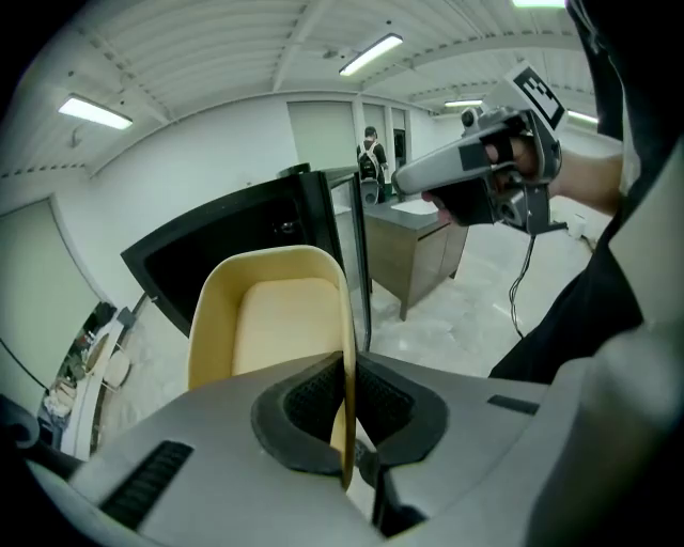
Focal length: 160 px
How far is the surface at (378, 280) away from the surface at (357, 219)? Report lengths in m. ~0.720 metres
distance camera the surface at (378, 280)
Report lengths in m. About 1.241 metres.
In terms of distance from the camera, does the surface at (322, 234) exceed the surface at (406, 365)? Yes
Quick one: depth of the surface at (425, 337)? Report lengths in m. It's roughly 1.044 metres from the lens.
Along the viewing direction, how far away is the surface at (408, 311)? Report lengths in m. It's 1.251 metres away.
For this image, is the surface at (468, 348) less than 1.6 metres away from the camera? Yes
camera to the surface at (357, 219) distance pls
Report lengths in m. Roughly 0.611 metres from the viewpoint.
